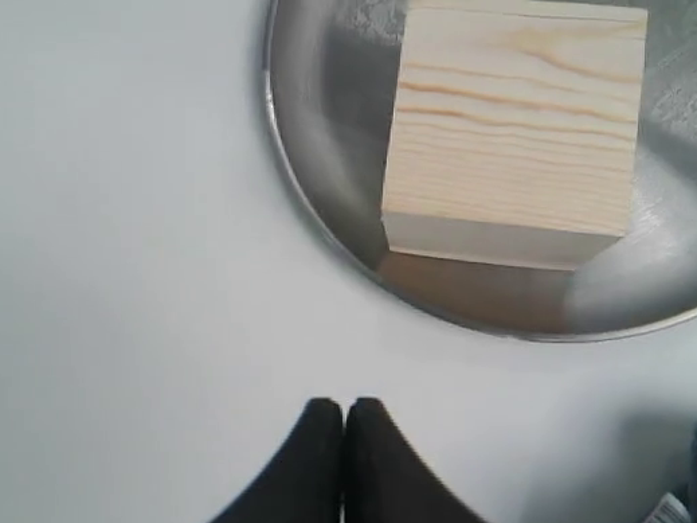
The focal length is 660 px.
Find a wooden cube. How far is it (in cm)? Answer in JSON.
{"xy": [513, 140], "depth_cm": 22.1}
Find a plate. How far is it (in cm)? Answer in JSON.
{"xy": [692, 252], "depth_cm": 28.2}
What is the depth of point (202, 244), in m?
0.312
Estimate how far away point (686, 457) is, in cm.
27.6
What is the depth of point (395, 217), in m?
0.232
